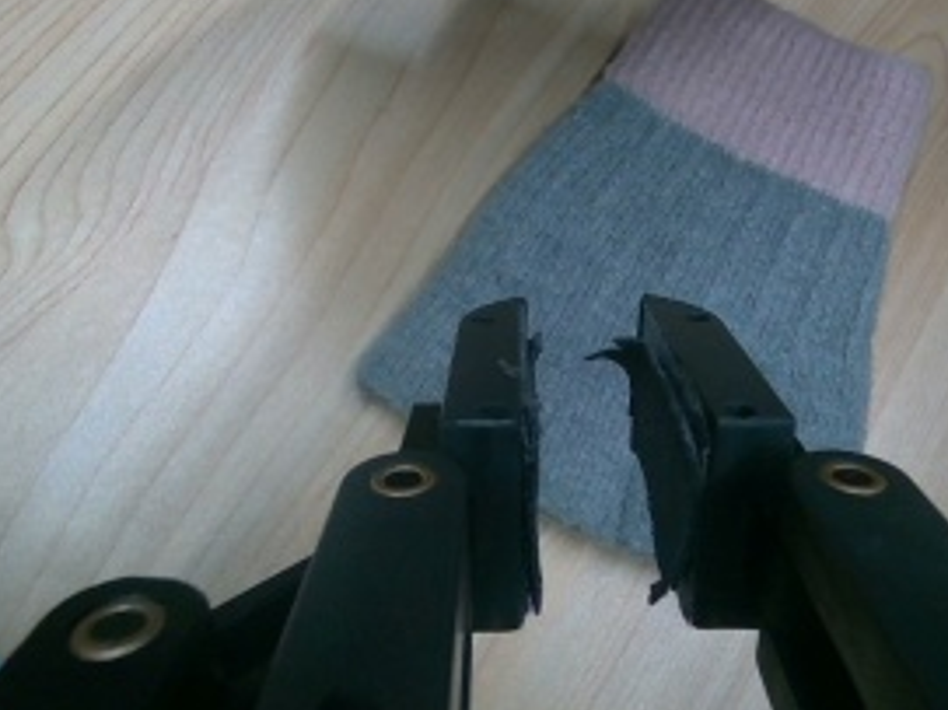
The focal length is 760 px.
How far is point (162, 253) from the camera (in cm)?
17.8
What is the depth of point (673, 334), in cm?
9.9
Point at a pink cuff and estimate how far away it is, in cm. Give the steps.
Pixel: (774, 99)
Edges: (636, 28), (916, 149)
Span in the image = √((916 − 636)² + (149 − 28)²) = 305 px
Actual span ≈ 8.8 cm
Depth = focal length × actual span / span in the image = 760 × 8.8 / 305 = 21.9 cm
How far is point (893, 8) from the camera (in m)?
0.24
